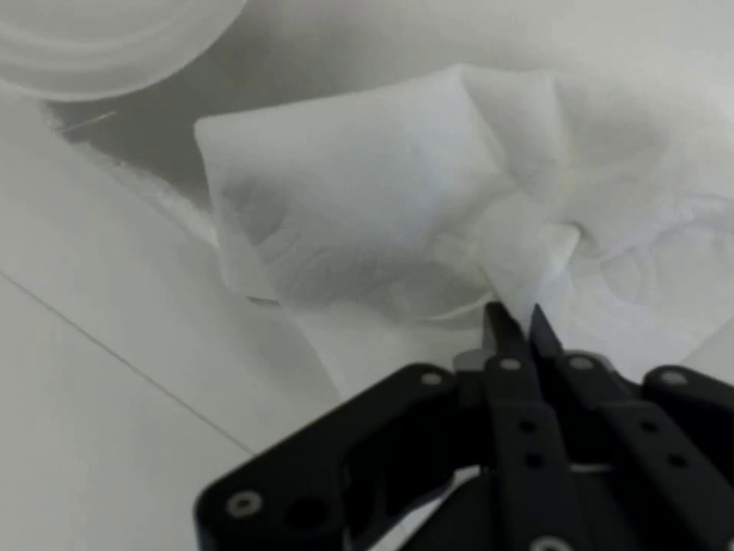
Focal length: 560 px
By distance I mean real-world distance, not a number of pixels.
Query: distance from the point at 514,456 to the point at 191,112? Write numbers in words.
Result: eighteen centimetres
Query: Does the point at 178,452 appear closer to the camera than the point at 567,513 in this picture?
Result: no
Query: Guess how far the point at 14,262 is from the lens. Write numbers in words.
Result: twenty-five centimetres
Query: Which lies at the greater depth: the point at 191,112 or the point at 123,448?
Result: the point at 123,448
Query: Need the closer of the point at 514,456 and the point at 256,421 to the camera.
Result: the point at 514,456
